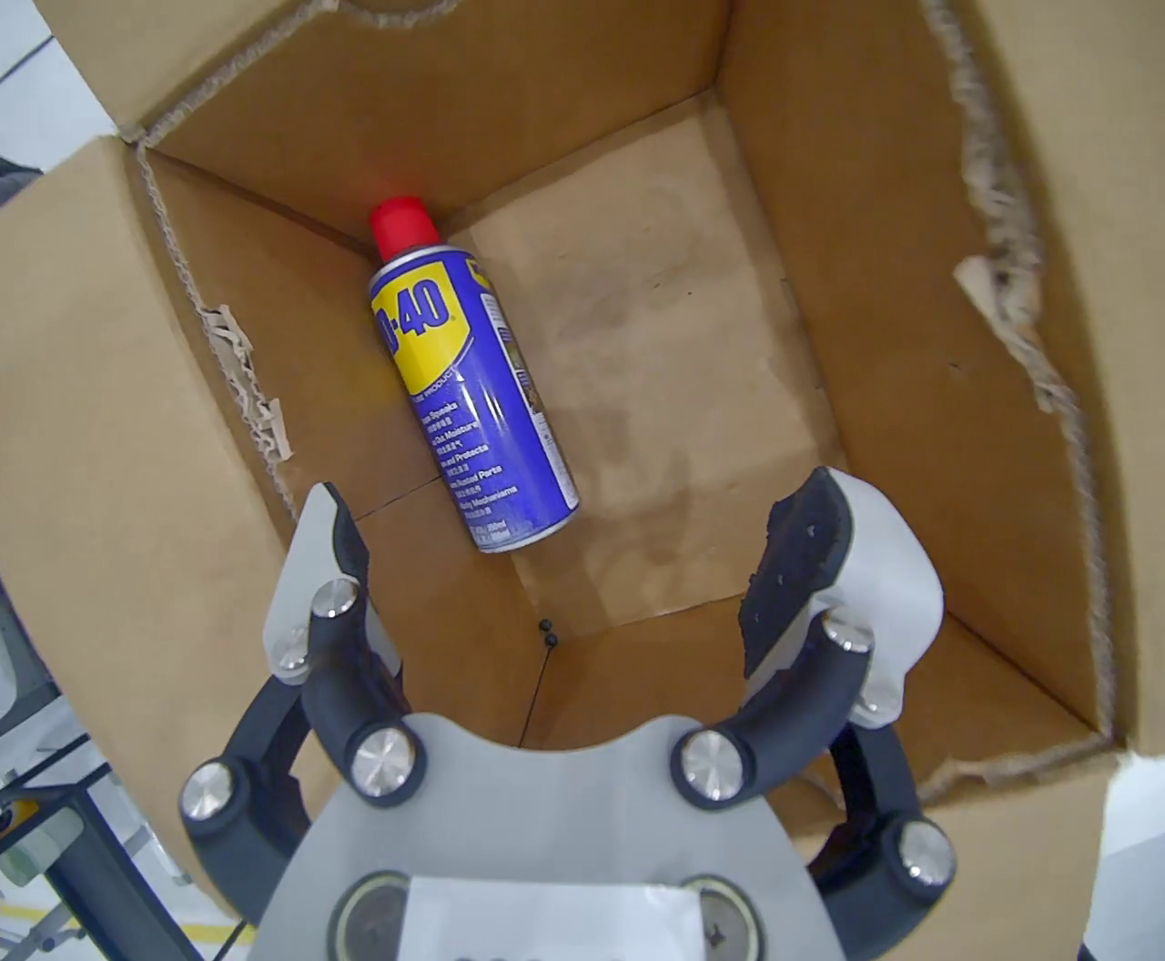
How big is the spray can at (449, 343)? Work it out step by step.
True size ≈ 19.7 cm
Endpoints: (388, 199), (535, 542)
Size in the image = √((535 − 388)² + (542 − 199)²) = 373 px
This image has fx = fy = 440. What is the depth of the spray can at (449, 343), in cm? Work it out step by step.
Distance from the camera = focal length × true size / size in the image = 440 × 19.7 / 373 = 23.2 cm
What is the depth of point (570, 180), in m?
0.25
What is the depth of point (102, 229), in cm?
13.1
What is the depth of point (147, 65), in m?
0.12
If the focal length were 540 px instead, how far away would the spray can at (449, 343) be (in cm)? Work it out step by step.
Distance from the camera = focal length × true size / size in the image = 540 × 19.7 / 373 = 28.5 cm
